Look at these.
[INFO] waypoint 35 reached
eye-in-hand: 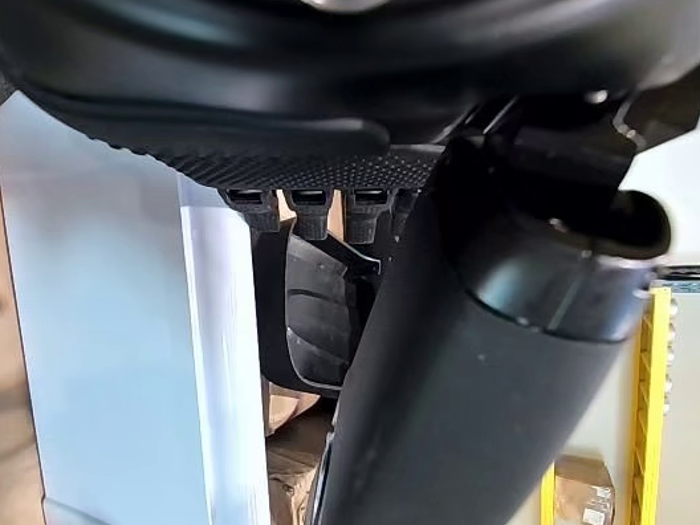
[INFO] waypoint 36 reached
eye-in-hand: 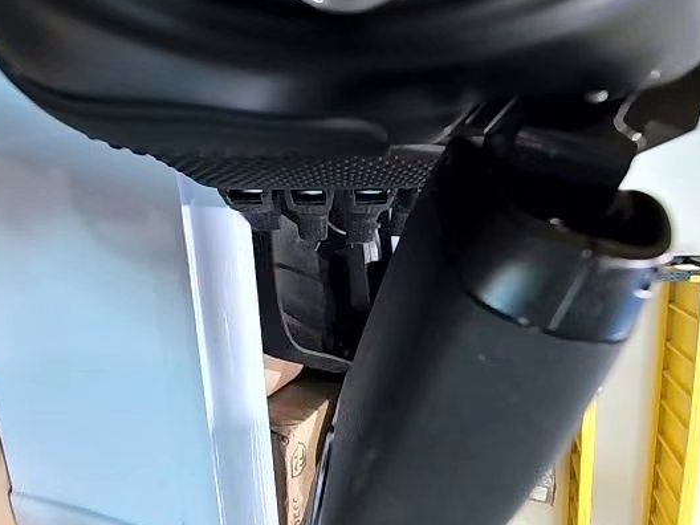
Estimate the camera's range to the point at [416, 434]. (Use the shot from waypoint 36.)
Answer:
0.080 meters
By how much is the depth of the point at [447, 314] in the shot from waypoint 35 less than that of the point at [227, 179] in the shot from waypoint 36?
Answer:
0.038 meters
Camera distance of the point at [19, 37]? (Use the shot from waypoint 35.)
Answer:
0.050 meters
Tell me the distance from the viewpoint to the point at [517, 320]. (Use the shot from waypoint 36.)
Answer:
0.066 meters
